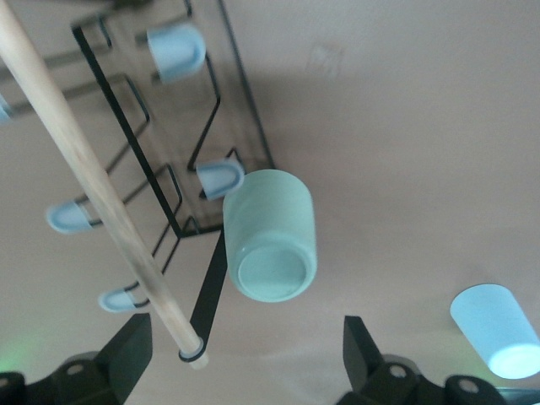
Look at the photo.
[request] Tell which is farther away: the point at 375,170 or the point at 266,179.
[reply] the point at 375,170
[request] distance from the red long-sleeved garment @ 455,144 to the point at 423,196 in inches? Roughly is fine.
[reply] no red long-sleeved garment in view
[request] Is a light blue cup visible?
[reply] yes
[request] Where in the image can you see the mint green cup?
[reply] 270,247
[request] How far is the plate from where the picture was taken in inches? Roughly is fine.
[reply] no plate in view
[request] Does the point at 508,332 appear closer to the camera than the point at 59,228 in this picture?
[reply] no
